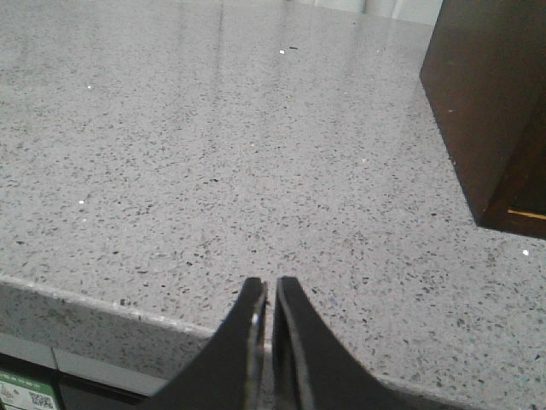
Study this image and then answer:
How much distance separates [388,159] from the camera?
0.864 feet

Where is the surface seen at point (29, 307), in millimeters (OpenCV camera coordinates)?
(-95, 47, 164)

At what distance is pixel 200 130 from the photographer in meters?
0.274

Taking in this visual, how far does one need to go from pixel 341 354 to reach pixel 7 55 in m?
0.388

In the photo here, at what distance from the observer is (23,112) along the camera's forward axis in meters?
0.271

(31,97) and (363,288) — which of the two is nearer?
(363,288)

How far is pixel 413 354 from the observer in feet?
0.487

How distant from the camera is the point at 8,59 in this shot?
0.344m

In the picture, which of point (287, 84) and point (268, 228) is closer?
point (268, 228)

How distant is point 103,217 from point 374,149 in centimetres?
17.0

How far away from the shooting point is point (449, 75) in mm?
323

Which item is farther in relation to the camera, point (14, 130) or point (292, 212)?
point (14, 130)

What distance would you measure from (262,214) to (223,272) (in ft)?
0.143

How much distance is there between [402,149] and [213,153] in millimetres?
123

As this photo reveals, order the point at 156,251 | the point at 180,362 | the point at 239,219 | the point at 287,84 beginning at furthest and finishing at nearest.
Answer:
the point at 287,84 > the point at 239,219 > the point at 156,251 > the point at 180,362

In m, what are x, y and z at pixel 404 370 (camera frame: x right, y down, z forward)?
(0.045, 0.063, 0.143)

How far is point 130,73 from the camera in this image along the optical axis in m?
0.344

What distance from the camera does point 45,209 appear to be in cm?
19.5

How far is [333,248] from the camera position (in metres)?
0.191

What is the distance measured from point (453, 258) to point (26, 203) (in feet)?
0.651

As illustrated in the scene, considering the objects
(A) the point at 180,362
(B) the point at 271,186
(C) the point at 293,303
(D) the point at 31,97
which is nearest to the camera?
(C) the point at 293,303

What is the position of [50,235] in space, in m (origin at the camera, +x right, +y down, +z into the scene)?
(-0.096, 0.021, 0.182)
